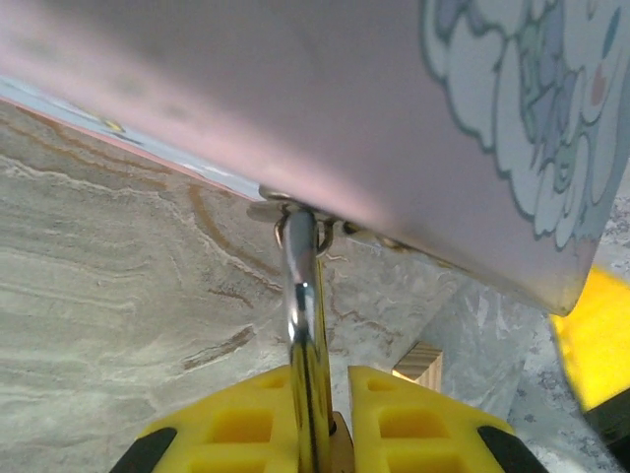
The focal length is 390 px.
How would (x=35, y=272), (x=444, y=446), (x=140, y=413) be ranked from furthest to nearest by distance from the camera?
(x=140, y=413), (x=35, y=272), (x=444, y=446)

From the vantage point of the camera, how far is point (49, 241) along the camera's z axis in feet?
0.251

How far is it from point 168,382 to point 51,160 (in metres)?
0.064

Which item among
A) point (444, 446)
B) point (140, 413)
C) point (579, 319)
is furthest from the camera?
point (579, 319)

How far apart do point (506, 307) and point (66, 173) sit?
353mm

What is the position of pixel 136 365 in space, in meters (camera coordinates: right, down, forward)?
(-0.046, 0.032, 0.097)

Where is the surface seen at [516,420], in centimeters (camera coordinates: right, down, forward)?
(27.4, 25.5, 53.3)

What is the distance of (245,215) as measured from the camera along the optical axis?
11.0 cm

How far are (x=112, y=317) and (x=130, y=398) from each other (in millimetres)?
24

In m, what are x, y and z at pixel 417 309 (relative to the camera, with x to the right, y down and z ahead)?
(0.053, 0.039, 0.210)

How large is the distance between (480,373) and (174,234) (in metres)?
0.322

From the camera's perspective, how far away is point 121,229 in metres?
0.086

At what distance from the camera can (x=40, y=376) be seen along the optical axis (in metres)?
0.081

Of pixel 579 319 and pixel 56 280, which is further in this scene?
pixel 579 319

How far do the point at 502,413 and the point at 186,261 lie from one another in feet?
1.548

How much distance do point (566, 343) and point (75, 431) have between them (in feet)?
0.595

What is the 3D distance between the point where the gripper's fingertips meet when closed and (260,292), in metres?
0.039

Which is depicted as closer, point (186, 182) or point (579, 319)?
point (186, 182)

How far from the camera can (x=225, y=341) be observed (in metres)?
0.116

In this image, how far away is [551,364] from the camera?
0.520 metres

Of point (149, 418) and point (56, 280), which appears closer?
point (56, 280)

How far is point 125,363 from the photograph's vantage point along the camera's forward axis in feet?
0.310

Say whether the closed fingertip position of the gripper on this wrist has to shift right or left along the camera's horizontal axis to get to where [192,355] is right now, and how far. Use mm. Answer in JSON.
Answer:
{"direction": "left", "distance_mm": 37}

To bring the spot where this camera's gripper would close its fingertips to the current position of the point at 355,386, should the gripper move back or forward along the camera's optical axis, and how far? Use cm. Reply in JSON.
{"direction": "back", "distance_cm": 1.7}

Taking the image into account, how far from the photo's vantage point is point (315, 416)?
5.9 centimetres

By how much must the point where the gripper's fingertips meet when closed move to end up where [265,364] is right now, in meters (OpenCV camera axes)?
(-0.020, 0.008, 0.039)

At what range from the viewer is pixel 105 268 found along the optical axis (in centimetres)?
8.6
